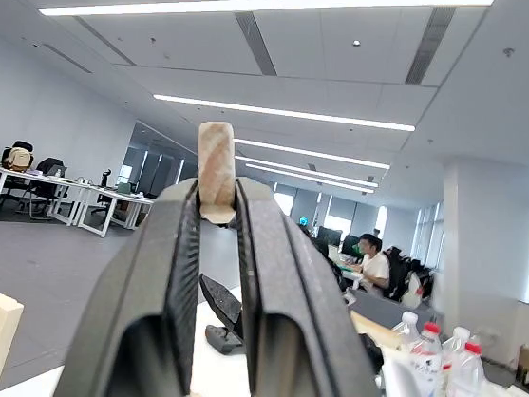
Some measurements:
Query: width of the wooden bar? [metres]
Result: 0.012
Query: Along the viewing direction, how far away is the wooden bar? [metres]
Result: 0.096
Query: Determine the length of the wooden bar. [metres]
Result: 0.036
